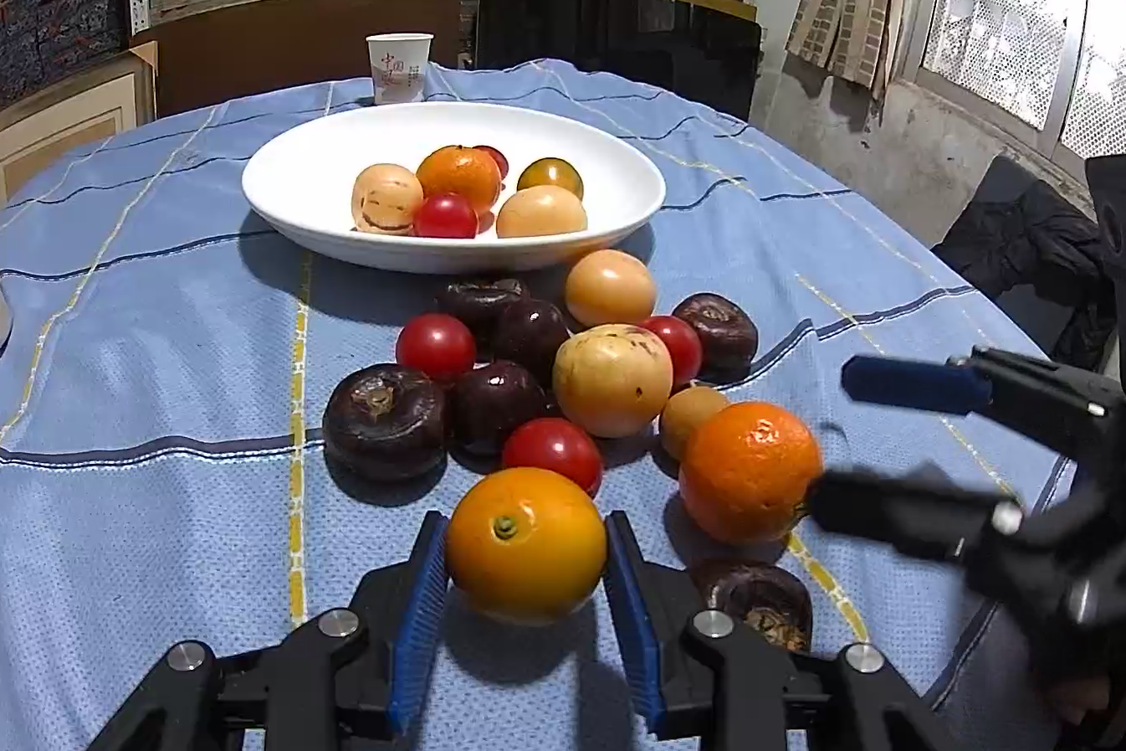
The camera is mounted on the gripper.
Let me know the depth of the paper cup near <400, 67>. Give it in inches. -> 17.6 in
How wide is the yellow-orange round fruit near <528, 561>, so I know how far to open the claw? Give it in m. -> 0.034 m
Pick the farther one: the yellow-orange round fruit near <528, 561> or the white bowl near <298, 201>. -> the white bowl
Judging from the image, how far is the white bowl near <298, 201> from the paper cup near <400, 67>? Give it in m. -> 0.293 m
